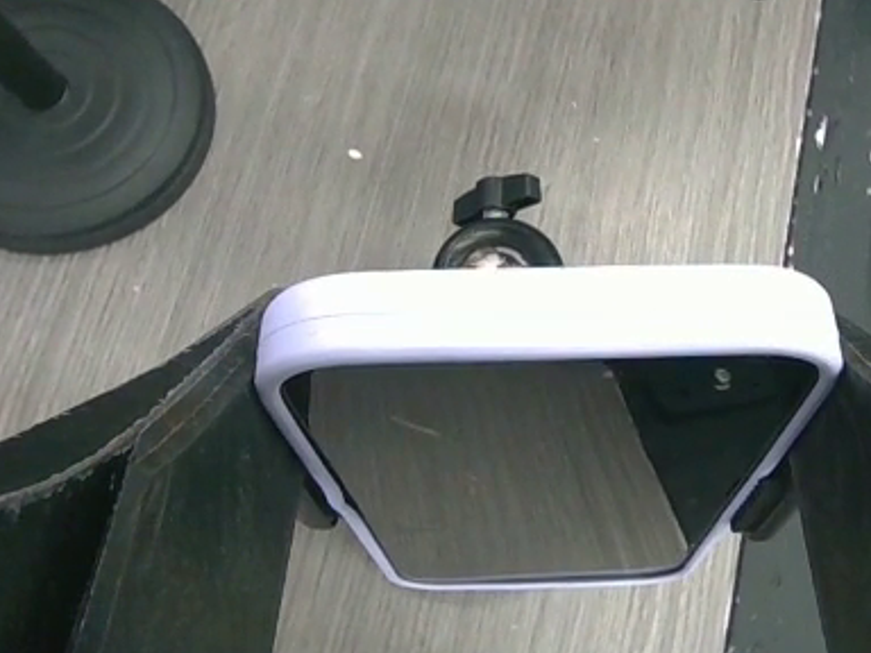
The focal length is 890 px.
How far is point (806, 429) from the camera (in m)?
0.126
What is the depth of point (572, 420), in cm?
11.7
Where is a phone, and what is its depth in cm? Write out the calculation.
Pixel: (513, 429)
Endpoints: (283, 434), (807, 422)
Size in the image = √((807 - 283)² + (434 - 422)²) = 524 px
True size ≈ 7.2 cm
Depth = focal length · true size / size in the image = 890 · 7.2 / 524 = 12.2 cm
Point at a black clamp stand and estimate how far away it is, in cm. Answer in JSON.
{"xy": [51, 94], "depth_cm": 31.4}
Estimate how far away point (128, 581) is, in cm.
7.7
